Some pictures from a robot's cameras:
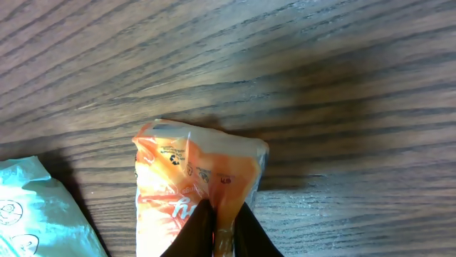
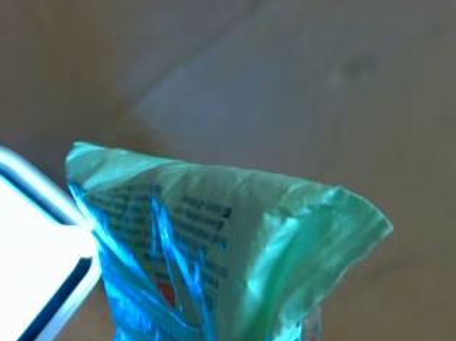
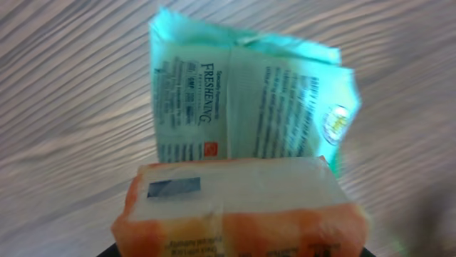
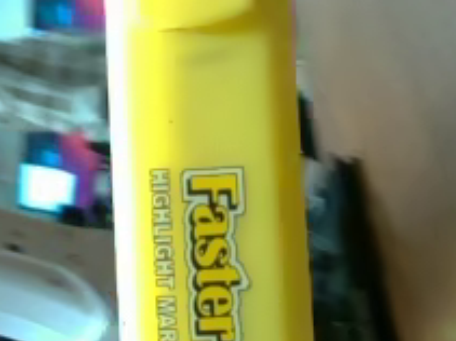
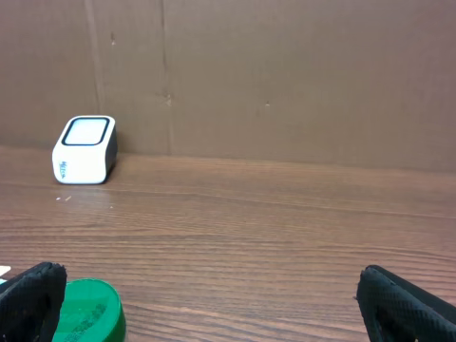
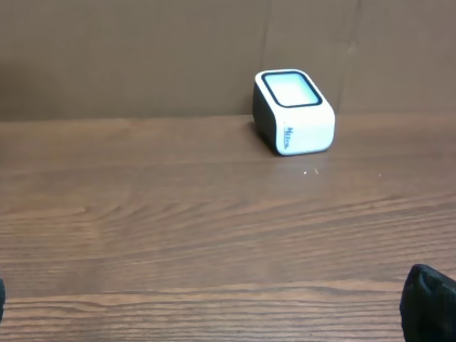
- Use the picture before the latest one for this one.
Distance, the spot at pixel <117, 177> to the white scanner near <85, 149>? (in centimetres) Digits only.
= 7.7
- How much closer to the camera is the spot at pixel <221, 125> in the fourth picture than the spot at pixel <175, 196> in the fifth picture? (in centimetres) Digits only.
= 41.1
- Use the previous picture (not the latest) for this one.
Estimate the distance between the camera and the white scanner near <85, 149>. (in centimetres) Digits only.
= 50.6
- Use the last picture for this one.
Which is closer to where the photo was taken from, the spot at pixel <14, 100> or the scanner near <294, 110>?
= scanner near <294, 110>
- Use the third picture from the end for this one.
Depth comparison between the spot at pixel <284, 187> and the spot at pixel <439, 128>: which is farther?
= spot at pixel <439, 128>
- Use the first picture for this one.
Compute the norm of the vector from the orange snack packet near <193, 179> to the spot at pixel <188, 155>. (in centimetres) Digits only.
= 1.0
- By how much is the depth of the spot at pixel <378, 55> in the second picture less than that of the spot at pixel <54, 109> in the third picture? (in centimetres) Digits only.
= 3.1
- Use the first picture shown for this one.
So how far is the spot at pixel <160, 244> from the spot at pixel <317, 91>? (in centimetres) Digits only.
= 9.9
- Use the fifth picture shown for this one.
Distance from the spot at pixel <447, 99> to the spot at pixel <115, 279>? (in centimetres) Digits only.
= 60.4
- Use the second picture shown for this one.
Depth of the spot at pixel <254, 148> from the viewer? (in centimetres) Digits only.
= 23.3
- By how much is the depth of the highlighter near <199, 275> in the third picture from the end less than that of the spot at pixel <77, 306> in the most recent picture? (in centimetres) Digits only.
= 18.9
